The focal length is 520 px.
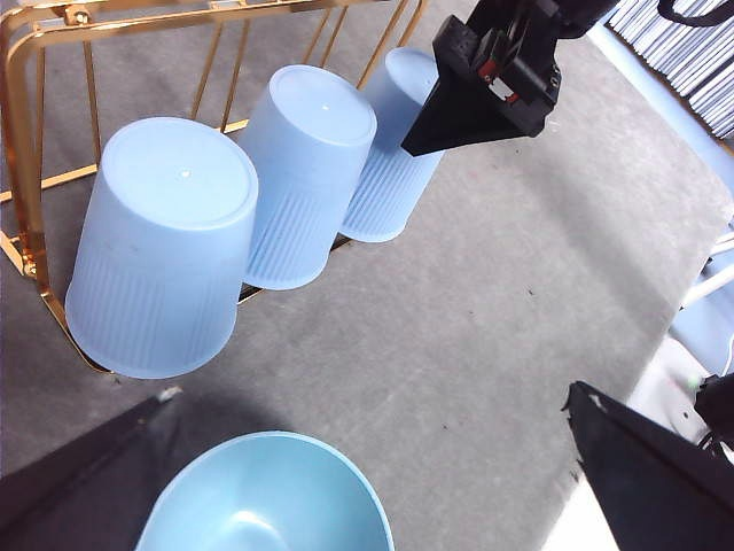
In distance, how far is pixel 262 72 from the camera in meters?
0.47

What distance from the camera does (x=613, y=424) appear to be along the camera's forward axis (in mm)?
100

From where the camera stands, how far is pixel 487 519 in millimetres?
353

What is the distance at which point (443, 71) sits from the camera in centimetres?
25.7

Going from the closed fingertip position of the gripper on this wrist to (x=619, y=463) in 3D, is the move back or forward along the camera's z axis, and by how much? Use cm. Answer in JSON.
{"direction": "back", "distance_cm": 2.4}

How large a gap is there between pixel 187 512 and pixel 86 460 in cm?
18.2

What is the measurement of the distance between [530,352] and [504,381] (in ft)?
0.15

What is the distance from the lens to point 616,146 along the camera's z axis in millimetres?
699

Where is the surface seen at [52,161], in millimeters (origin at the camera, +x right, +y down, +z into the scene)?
(-210, -75, 340)

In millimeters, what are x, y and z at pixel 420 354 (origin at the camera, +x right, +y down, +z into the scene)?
(34, 59, 393)

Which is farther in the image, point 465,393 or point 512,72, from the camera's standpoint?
point 465,393

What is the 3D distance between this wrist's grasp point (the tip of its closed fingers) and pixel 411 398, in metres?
0.26

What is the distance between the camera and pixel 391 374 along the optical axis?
1.225 ft

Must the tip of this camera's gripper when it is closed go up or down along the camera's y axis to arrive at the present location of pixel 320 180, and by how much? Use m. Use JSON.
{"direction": "up", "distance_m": 0.077}

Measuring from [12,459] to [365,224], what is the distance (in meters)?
0.24

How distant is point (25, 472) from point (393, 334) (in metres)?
0.31

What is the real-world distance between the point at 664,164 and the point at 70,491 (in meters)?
0.82

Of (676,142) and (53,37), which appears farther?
(676,142)

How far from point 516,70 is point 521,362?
26.4 cm

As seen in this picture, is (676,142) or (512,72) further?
(676,142)

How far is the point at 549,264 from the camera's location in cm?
51.5

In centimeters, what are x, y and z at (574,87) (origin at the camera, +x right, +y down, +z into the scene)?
(27.5, -26.2, 72.7)

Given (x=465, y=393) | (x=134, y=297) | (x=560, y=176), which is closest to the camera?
(x=134, y=297)

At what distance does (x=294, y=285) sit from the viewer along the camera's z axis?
12.54 inches

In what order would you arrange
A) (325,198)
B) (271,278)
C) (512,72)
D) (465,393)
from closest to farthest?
(512,72), (325,198), (271,278), (465,393)

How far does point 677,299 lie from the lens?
58.6cm

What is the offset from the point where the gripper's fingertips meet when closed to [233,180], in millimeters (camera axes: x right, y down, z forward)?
(-57, -67, 83)
